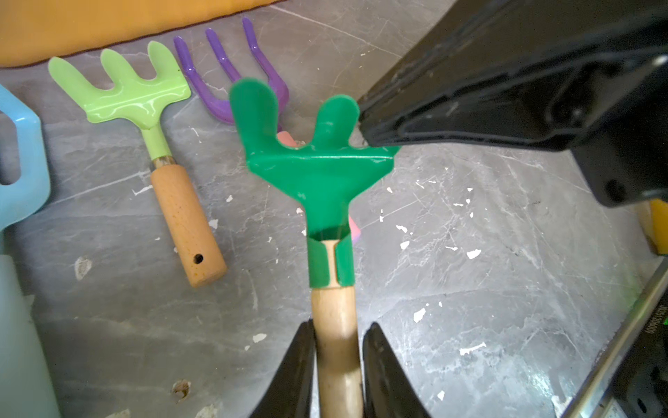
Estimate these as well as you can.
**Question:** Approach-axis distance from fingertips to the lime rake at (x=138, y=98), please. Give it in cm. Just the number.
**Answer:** 13.2

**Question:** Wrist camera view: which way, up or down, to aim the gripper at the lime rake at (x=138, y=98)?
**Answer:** up

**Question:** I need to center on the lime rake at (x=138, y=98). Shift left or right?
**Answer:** left

